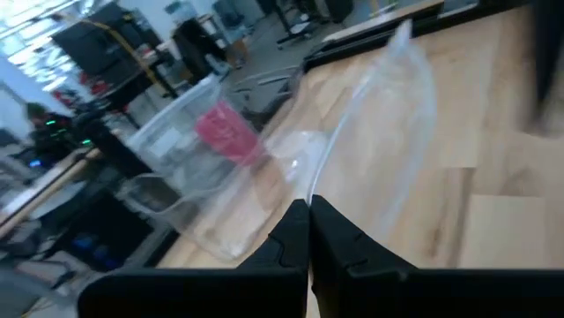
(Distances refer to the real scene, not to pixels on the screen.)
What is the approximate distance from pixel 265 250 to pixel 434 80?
411mm

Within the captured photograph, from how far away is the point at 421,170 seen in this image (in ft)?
0.95

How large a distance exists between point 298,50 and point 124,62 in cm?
238.8

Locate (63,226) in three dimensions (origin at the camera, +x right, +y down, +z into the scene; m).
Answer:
(-1.543, 0.451, 1.978)

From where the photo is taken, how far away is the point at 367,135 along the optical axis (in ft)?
1.24

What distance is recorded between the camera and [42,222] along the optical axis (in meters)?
1.93

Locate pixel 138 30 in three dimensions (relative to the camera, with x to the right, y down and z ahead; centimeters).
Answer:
(-118.8, -107.2, 231.1)

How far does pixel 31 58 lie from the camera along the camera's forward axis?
2.93 metres

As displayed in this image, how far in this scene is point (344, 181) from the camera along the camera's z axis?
0.34 metres

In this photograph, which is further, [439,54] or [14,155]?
[14,155]

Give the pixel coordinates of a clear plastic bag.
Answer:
(387, 115)

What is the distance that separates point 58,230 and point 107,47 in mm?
1405

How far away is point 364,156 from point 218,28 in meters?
4.99

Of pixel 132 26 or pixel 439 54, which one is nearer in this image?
pixel 439 54

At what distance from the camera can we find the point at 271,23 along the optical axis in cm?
510.9

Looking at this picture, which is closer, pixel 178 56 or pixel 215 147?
pixel 215 147

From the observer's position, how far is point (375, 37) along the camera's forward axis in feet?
1.86

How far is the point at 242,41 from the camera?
194.03 inches
